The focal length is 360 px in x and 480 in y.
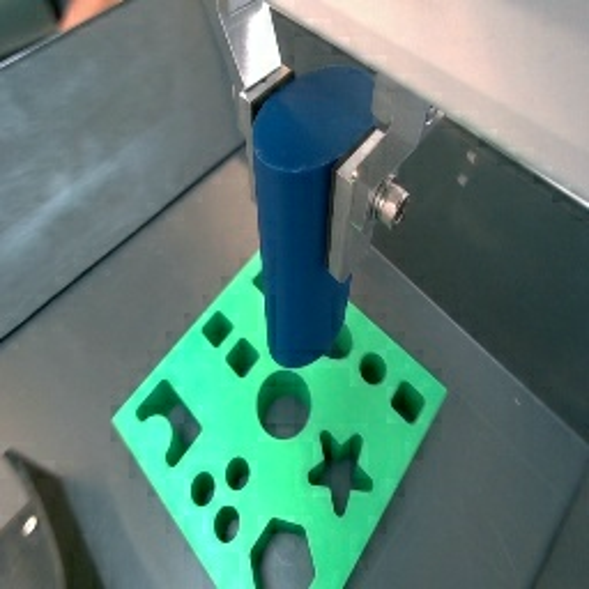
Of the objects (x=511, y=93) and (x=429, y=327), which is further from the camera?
(x=429, y=327)

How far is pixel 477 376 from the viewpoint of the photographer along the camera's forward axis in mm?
397

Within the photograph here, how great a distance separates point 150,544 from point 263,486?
0.416 ft

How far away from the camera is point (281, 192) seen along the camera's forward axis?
0.113 meters

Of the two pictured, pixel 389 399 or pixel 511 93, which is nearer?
pixel 511 93

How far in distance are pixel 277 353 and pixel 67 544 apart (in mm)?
269

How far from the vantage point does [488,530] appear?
13.11 inches

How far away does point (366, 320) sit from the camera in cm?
37.7

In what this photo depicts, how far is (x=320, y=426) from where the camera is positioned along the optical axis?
1.092 ft

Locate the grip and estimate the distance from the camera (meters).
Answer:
[307,143], 0.112 meters

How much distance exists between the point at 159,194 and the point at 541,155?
0.529 m

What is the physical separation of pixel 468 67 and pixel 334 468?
1.083 ft

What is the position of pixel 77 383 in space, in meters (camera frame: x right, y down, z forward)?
(-0.247, 0.078, 0.417)

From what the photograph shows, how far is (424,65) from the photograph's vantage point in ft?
0.236

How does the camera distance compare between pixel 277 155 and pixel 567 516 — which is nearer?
pixel 277 155

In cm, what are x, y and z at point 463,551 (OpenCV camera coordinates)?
(16.1, 17.7, 32.7)

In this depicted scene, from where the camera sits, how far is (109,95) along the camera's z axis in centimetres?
48.8

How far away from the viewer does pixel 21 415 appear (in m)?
0.404

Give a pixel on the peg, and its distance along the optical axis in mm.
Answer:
[307,219], 120 mm
